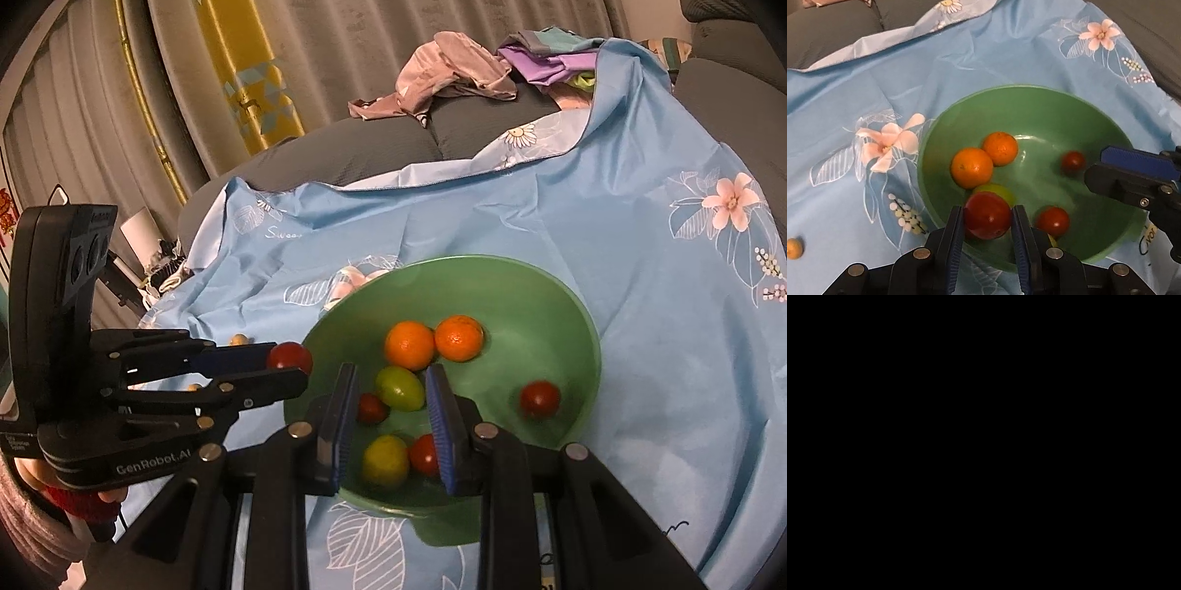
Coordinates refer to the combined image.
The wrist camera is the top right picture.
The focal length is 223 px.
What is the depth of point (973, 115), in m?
0.248
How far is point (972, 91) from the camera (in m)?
0.368
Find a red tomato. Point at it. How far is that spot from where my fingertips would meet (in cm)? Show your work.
Where the fingertips would meet: at (989, 212), depth ~ 13.1 cm
Red tomato: at (987, 218), depth ~ 11.0 cm
Ahead = object depth - fingertip depth = 11.0 - 13.1 = -2.1 cm
Right of the fingertips ~ -0.1 cm
Down from the fingertips ~ -0.2 cm
Distance = sqrt(ahead**2 + right**2 + down**2) = sqrt((-2.1)**2 + (-0.1)**2 + (-0.2)**2) = 2.1 cm
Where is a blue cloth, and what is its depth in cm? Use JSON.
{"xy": [847, 110], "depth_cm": 33.3}
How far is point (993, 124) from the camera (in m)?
0.266
